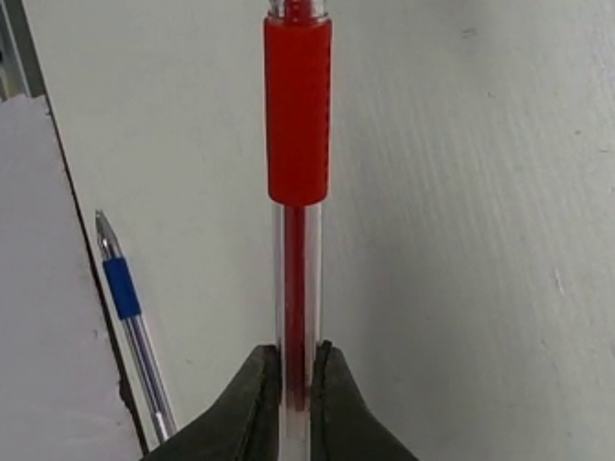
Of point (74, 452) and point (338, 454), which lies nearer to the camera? point (338, 454)
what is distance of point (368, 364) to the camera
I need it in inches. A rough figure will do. approx. 12 inches
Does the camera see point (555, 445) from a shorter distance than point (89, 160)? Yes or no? yes
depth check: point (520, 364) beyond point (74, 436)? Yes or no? no
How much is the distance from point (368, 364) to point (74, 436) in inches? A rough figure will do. approx. 6 inches
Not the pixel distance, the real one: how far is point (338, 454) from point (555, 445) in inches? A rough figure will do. approx. 9 inches
